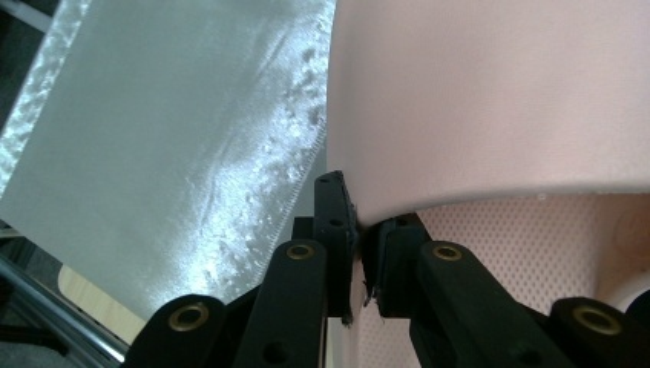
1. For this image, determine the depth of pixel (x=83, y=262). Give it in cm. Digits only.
24.5
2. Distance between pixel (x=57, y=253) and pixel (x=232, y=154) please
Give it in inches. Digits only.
6.3
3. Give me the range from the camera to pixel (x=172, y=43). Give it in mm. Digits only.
245
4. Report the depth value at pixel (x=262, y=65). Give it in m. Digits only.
0.228
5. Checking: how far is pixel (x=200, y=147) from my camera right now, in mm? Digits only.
233
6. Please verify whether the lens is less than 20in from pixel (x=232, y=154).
Yep.
